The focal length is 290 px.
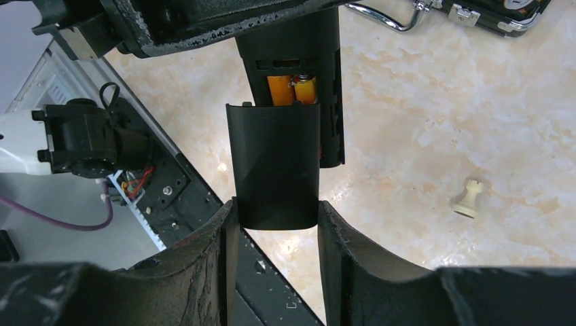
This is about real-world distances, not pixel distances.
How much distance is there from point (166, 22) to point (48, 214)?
624mm

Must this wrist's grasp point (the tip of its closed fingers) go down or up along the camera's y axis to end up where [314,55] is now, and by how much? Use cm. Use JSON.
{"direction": "up", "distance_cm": 6.0}

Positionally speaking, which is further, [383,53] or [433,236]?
[383,53]

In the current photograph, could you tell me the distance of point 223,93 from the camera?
1.396ft

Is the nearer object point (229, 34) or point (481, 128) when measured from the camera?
point (229, 34)

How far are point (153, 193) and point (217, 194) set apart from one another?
0.10m

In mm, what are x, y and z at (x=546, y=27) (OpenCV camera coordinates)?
(267, -142, 300)

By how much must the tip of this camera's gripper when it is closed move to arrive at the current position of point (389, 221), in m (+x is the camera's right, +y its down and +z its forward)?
(0.124, 0.046, 0.198)

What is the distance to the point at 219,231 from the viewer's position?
3.96 inches

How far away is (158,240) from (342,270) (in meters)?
0.44

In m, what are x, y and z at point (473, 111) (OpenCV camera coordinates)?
(0.203, -0.059, 0.320)

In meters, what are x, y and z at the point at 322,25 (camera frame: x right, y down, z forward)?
(0.012, -0.048, 0.101)

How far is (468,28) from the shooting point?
12.74 inches

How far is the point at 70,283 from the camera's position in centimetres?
3.3

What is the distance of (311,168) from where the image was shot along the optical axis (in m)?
0.13

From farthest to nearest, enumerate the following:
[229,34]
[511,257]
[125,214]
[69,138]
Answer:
[125,214], [69,138], [511,257], [229,34]

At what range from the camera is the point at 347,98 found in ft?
1.20

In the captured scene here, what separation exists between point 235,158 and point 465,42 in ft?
1.06

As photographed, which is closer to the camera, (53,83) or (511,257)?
(511,257)

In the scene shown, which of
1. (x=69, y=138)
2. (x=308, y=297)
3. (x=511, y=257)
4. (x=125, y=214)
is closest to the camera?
(x=511, y=257)

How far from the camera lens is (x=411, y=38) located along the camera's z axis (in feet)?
1.12

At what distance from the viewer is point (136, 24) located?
0.270 feet

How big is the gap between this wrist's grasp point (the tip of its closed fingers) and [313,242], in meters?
0.24

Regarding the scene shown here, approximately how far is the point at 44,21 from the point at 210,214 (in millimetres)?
366

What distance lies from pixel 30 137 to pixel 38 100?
333mm

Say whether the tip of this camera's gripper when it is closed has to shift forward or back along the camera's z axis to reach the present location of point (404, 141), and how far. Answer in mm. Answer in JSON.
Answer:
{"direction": "forward", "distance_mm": 194}

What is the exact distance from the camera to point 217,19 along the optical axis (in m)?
0.09
